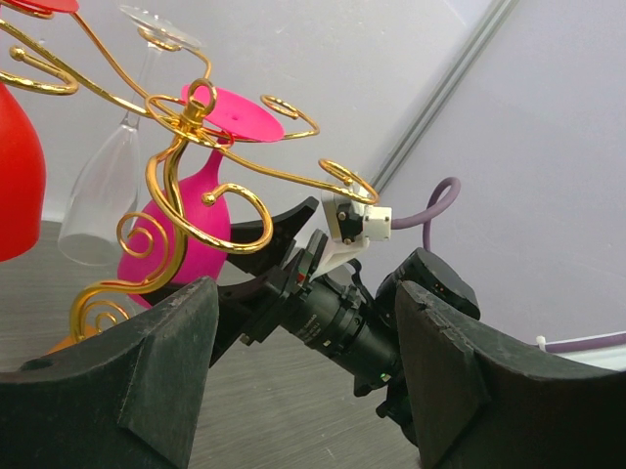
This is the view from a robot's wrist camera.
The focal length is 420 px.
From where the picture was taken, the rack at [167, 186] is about 26.7 centimeters away.
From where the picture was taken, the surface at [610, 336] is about 31.7 centimeters away.
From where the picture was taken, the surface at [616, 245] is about 68.2 centimeters away.
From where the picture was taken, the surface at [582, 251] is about 71.5 centimeters away.
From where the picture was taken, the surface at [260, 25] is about 60.8 centimeters away.
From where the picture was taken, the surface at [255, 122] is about 30.1 centimeters away.
